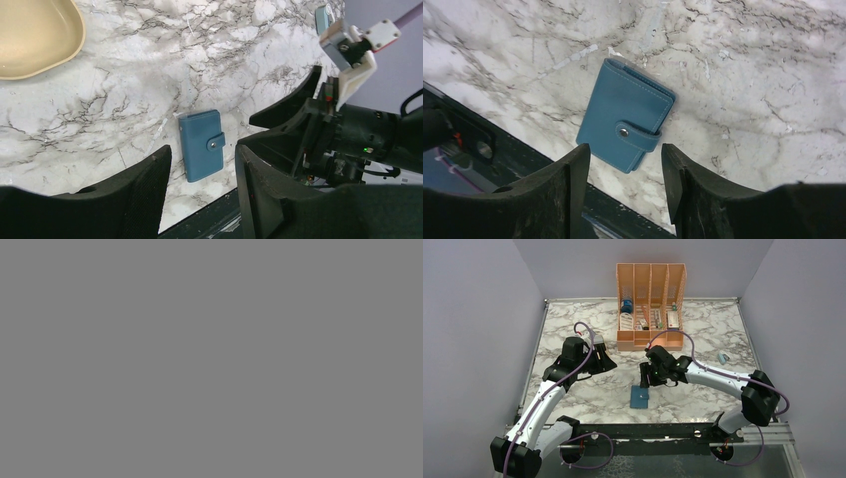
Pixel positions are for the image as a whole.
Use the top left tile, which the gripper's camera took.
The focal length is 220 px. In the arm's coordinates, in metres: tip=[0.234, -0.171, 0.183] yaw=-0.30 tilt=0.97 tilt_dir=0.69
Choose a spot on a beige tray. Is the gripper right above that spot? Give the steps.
Beige tray: at (30, 40)
Spot straight below the gripper: (124, 124)
Offset right in the picture: about -0.088 m
Offset up in the picture: about 0.091 m
Picture right, in the arm's axes = (cos(yaw), sin(yaw)) = (cos(-0.30), sin(-0.30)) = (0.955, -0.296)
Picture up, in the arm's axes = (-sin(yaw), cos(yaw)) = (0.296, 0.955)
Move = offset right * picture right + offset up * picture up = -0.088 * (0.955, -0.296) + 0.091 * (0.296, 0.955) = (-0.057, 0.113) m
Goal = tip + move = (0.234, -0.171) + (-0.057, 0.113) = (0.177, -0.058) m
Distance to move = sqrt((-0.057)^2 + 0.113^2) = 0.127 m
Lined up (within 0.02 m)? 0.127 >= 0.02, so no
